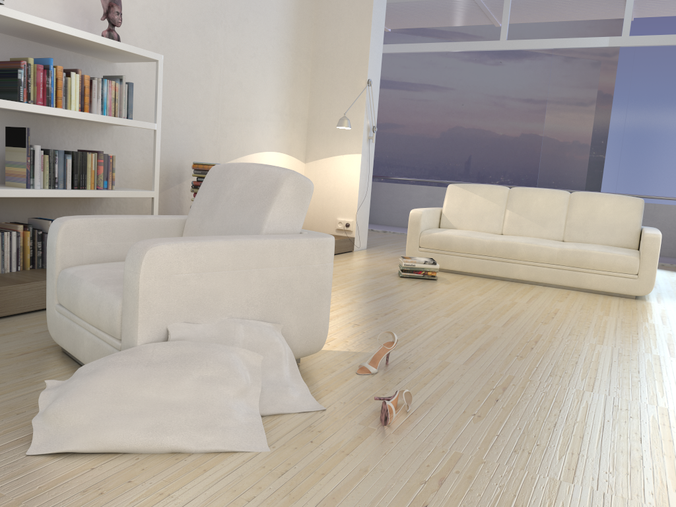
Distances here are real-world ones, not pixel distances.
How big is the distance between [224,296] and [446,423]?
2.97ft

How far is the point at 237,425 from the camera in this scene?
1.79m

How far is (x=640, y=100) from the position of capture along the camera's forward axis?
7476mm

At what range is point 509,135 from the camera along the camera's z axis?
45.0 ft

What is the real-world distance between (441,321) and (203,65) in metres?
3.08

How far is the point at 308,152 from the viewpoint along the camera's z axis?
6.75m

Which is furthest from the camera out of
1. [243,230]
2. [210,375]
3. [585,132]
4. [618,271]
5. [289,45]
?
[585,132]

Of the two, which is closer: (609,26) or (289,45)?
(289,45)

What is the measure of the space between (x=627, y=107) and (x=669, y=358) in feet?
17.8

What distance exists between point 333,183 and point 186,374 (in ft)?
16.4

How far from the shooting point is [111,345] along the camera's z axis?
207cm

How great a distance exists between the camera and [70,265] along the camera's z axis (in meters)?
2.48

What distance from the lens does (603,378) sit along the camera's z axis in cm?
269

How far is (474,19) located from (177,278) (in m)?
8.88

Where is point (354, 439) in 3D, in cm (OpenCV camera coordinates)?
(5, 60, 188)

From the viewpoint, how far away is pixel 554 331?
3.53 meters

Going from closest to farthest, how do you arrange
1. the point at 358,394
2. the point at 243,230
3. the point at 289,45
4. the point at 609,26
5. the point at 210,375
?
1. the point at 210,375
2. the point at 358,394
3. the point at 243,230
4. the point at 289,45
5. the point at 609,26

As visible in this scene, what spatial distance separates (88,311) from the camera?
7.09ft

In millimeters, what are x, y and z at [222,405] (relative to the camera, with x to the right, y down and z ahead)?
(-354, 468, 1799)

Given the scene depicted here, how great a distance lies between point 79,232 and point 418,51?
723 cm

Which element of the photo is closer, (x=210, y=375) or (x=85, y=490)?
(x=85, y=490)

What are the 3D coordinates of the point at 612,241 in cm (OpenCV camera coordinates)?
(252, -11, 537)

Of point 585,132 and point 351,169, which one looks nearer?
point 351,169
